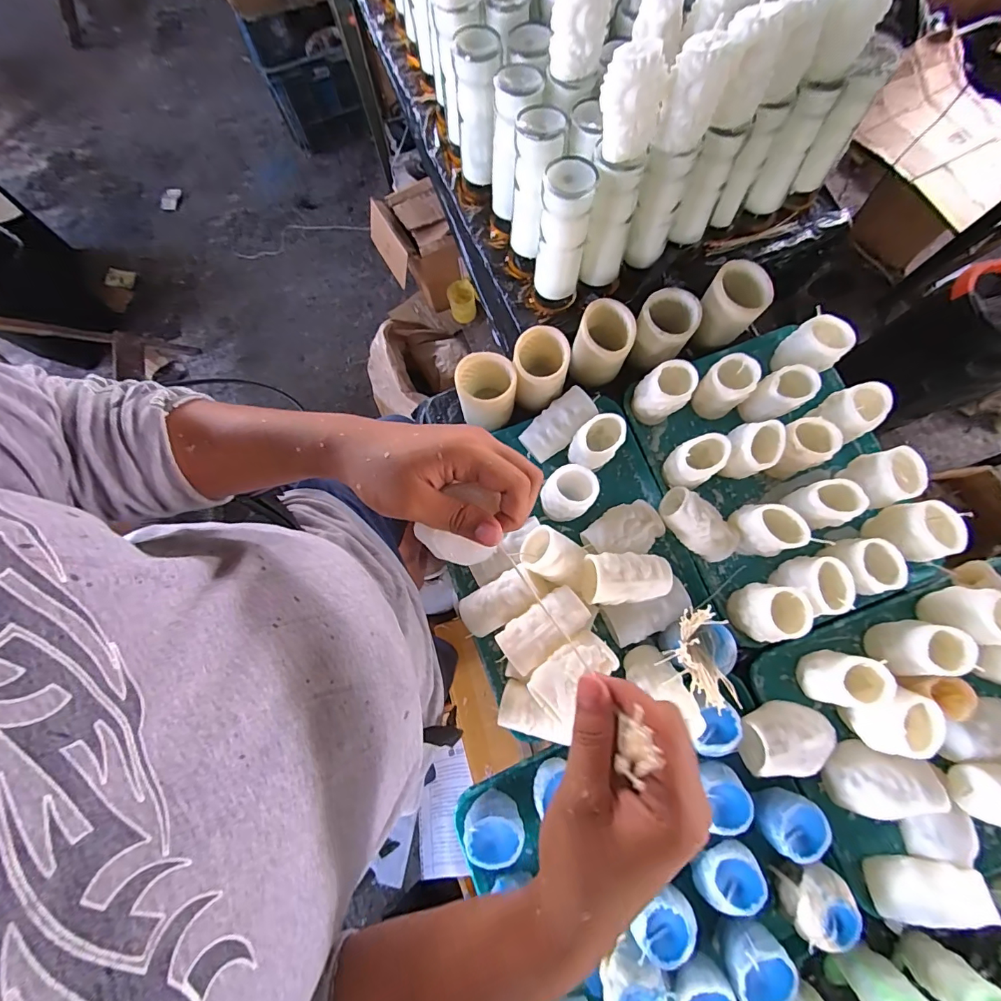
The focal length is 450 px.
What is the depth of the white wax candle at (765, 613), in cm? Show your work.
Edges: (727, 613), (814, 613)
Physical span ≈ 12.1 cm
Span in pixels = 814 - 727 = 87 px
Depth = focal length × physical span / span in pixels = 450 × 12.1 / 87 = 62.6 cm
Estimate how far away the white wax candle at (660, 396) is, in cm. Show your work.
Edges: (634, 416), (694, 367)
Physical span ≈ 12.1 cm
Span in pixels = √((694 - 634)² + (416 - 367)²) = 77 px
Depth = focal length × physical span / span in pixels = 450 × 12.1 / 77 = 70.7 cm
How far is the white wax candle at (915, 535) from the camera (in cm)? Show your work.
Edges: (861, 537), (966, 522)
Physical span ≈ 15.0 cm
Span in pixels = √((966 - 861)² + (537 - 522)²) = 106 px
Depth = focal length × physical span / span in pixels = 450 × 15.0 / 106 = 63.7 cm
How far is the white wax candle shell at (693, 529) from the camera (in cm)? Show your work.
Edges: (666, 493), (730, 557)
Physical span ≈ 13.2 cm
Span in pixels = √((730 - 666)² + (557 - 493)²) = 91 px
Depth = focal length × physical span / span in pixels = 450 × 13.2 / 91 = 65.3 cm
